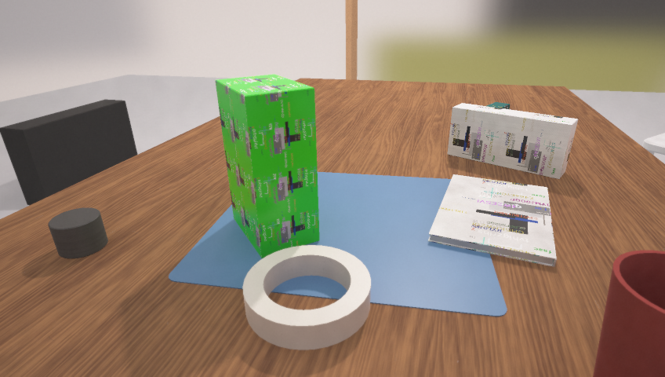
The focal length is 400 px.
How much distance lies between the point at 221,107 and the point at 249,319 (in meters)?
0.23

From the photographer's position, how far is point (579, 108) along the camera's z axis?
988mm

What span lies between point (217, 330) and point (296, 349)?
0.230ft

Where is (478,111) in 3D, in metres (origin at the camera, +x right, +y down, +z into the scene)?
(0.235, -0.124, 0.639)

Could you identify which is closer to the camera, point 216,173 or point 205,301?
point 205,301

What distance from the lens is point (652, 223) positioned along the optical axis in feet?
1.55

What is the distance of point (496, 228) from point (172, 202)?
415mm

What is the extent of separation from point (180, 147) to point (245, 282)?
0.50m

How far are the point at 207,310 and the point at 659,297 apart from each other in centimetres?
33.2

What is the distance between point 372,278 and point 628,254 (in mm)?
207

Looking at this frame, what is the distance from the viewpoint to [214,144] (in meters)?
0.78

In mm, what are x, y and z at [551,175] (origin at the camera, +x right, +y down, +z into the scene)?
(330, -20, 600)

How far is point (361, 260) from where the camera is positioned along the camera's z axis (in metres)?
0.41

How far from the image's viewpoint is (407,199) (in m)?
0.54

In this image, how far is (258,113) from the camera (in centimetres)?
35.8

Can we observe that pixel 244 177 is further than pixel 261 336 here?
Yes

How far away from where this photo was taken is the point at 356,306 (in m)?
0.31

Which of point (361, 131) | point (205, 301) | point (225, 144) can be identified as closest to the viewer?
point (205, 301)

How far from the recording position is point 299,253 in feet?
1.26

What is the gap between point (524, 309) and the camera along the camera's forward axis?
345 mm

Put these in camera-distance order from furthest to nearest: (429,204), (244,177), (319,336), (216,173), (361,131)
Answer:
(361,131) → (216,173) → (429,204) → (244,177) → (319,336)

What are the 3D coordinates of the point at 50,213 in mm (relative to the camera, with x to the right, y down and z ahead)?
(-369, 32, 521)

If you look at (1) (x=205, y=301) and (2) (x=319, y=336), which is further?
(1) (x=205, y=301)
